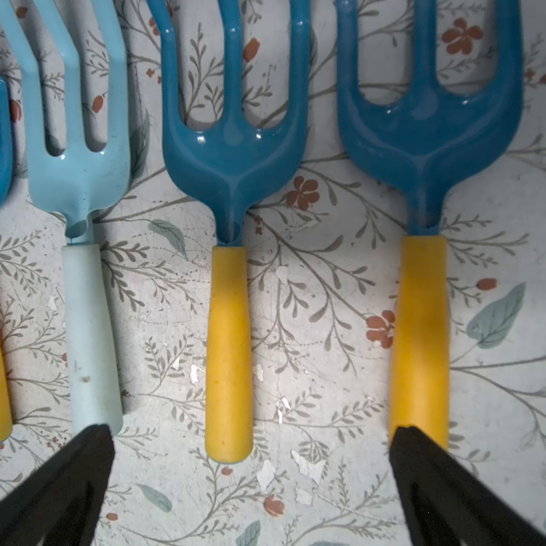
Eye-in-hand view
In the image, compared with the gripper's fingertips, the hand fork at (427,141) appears higher.
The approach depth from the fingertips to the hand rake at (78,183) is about 11 cm.
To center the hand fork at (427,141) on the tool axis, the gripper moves 7 cm to the right and 7 cm up.
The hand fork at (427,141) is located 13 cm from the end effector's fingertips.
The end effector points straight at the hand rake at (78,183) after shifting 10 cm to the left and 5 cm up.
